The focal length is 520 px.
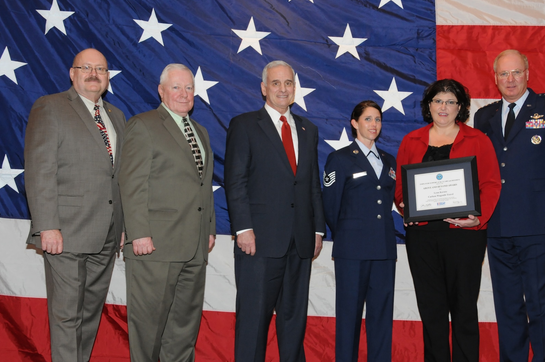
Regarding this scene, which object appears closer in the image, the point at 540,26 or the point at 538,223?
the point at 538,223

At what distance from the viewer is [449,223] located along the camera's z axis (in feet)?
9.85

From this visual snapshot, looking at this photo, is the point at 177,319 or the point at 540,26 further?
the point at 540,26

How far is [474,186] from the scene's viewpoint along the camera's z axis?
2853mm

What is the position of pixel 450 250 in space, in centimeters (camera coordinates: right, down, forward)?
(104, 40, 300)

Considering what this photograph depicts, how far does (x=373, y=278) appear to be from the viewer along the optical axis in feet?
10.2

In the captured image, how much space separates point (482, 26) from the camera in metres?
3.75

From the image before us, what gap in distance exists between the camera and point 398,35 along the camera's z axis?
12.3 ft

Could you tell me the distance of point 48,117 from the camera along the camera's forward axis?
2.88m

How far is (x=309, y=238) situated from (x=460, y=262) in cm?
89

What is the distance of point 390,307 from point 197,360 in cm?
140

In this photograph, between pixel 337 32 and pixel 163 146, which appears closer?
pixel 163 146

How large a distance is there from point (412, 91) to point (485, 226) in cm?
117

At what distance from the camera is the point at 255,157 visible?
9.80 ft

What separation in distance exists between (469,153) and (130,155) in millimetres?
1951

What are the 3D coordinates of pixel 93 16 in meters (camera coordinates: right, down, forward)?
(-1.22, -1.12, 3.62)

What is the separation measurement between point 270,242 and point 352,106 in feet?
4.39

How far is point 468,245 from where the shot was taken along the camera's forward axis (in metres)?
2.98

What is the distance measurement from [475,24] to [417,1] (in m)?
0.46

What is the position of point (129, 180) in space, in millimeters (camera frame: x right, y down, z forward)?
(-771, -2, 2840)

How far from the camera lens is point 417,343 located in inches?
143
